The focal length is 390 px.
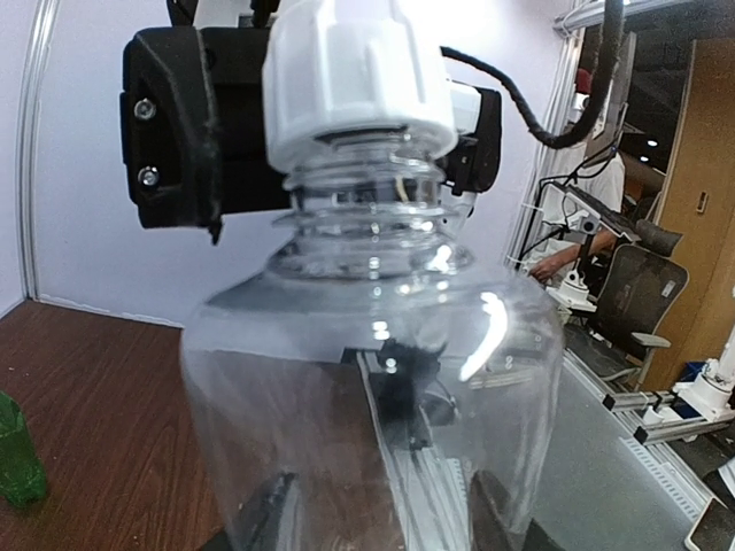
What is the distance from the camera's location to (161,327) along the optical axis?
2.068 ft

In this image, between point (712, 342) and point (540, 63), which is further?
point (712, 342)

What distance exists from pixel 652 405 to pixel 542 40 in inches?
31.68

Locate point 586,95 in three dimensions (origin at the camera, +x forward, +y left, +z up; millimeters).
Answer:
(637, -422, 387)

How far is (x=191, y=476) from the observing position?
0.36 m

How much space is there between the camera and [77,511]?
26.3cm

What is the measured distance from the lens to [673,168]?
83.58 inches

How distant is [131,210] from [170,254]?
11.4cm

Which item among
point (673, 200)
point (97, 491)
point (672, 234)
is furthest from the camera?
point (673, 200)

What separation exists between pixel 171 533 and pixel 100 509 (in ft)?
0.27

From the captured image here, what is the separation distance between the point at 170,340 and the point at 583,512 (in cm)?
69.9

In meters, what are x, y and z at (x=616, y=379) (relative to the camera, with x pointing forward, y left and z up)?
(1.539, -1.119, -0.432)

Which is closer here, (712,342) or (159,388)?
(159,388)

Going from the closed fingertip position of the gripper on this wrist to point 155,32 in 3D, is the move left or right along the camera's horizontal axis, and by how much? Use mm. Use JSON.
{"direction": "left", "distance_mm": 67}

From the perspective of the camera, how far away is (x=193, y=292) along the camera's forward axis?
2.229ft

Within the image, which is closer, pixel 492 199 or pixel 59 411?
pixel 59 411

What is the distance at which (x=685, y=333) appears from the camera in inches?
76.15

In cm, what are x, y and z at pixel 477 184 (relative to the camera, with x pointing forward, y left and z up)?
(43.4, -11.7, 12.1)

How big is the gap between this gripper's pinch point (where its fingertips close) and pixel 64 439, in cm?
46.9

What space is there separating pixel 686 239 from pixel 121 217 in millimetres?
2927

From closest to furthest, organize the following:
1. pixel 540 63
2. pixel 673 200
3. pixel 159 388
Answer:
pixel 159 388
pixel 540 63
pixel 673 200

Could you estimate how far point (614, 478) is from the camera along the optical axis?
0.48 meters

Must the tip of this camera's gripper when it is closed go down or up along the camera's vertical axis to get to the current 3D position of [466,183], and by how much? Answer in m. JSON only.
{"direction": "up", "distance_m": 0.173}

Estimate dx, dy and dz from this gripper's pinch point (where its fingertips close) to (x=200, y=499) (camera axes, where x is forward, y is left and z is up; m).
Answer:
(0.245, 0.189, -0.173)

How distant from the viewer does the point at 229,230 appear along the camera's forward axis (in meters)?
0.65

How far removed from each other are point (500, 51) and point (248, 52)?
667mm

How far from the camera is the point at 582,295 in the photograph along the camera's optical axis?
124.2 centimetres
